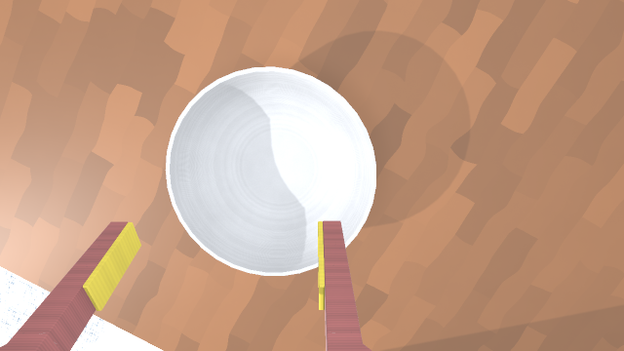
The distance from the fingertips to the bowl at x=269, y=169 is 180 mm.
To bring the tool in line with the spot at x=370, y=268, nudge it right.
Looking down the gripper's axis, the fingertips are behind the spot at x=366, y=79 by 191 mm.
